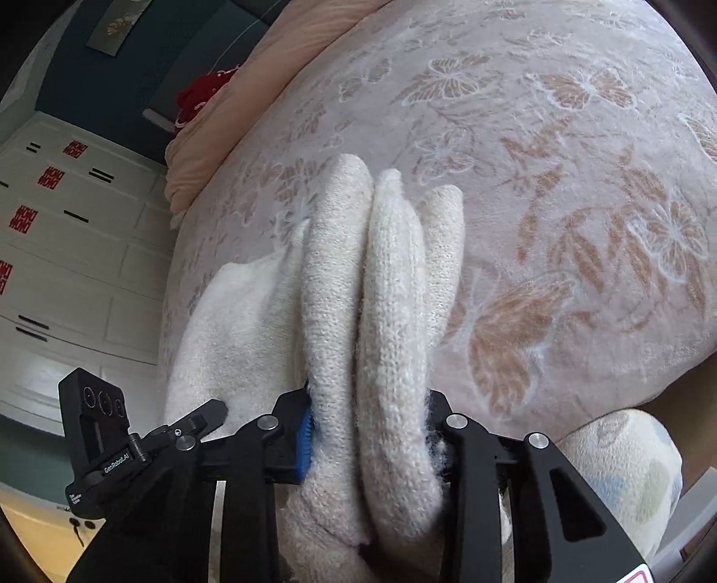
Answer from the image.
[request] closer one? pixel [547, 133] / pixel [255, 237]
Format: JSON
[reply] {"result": "pixel [547, 133]"}
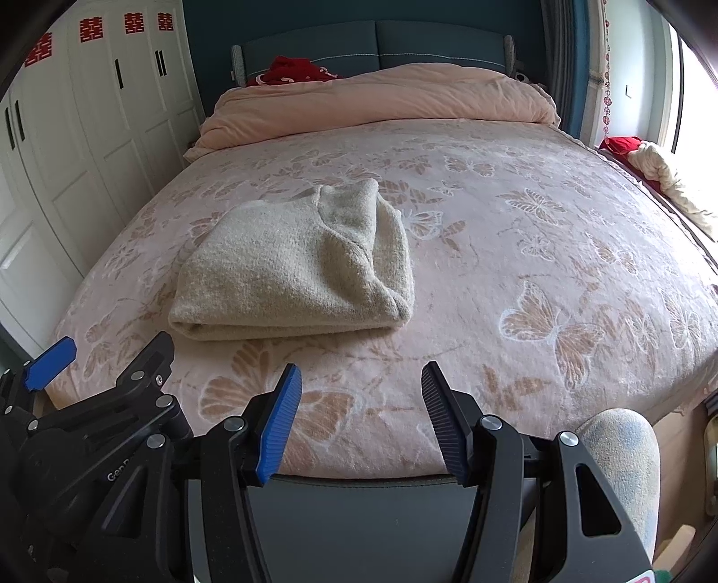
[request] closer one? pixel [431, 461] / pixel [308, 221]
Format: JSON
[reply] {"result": "pixel [431, 461]"}
